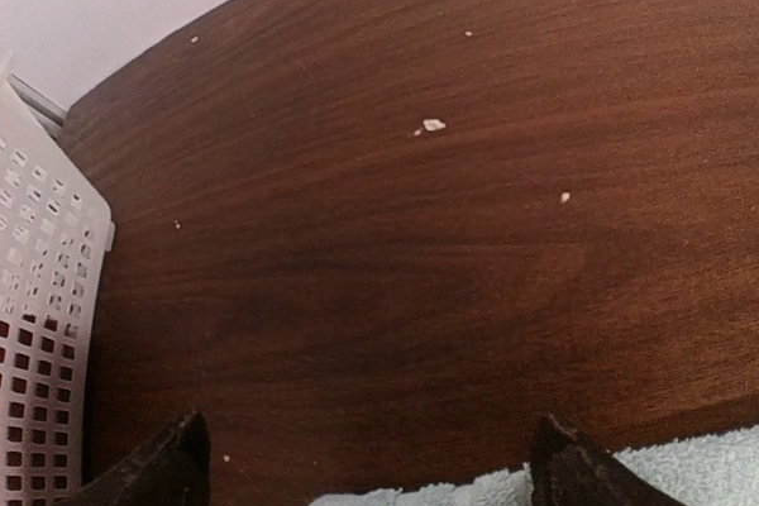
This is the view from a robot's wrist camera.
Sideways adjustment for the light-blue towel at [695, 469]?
right by 8.4 centimeters
